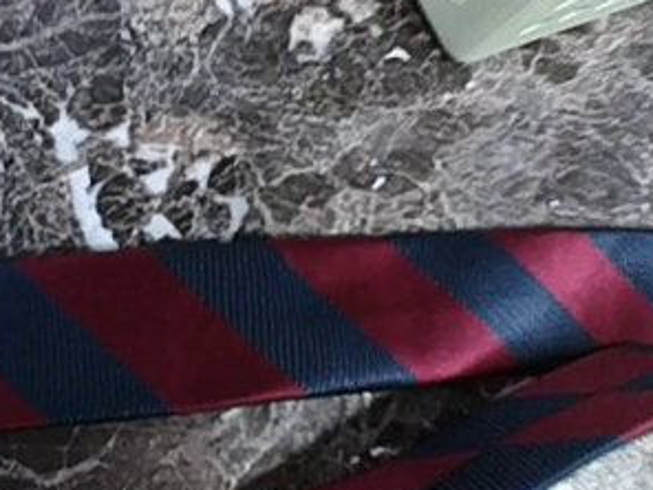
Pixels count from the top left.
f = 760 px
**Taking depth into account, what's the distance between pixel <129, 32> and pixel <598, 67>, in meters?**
0.134

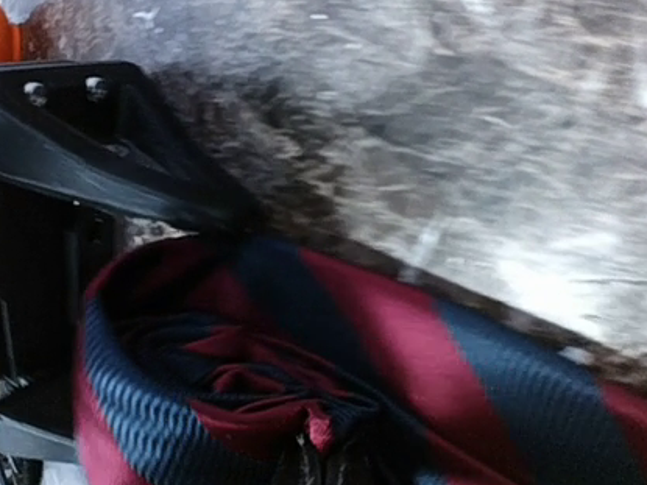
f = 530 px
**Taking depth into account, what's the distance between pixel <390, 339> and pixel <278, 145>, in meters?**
0.049

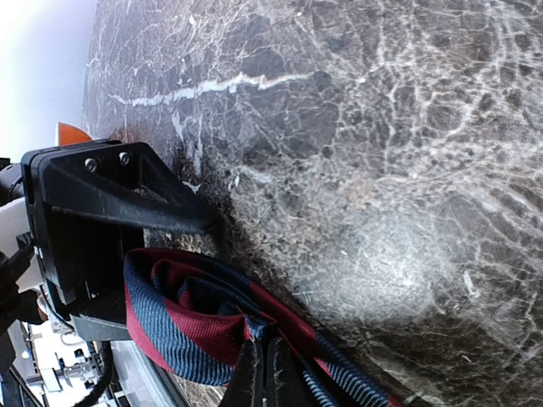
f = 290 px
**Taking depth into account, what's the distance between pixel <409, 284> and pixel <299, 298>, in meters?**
0.039

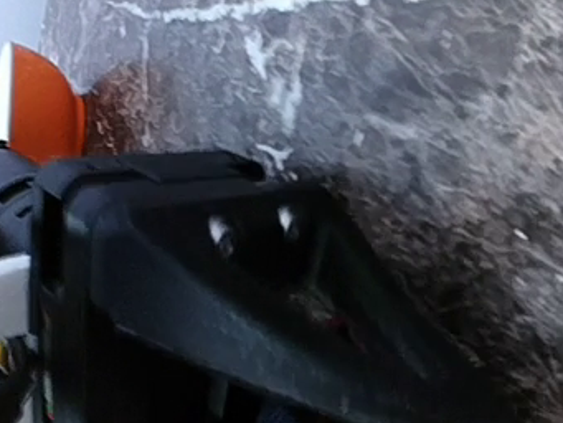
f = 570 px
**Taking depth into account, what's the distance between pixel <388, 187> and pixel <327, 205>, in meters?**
0.015

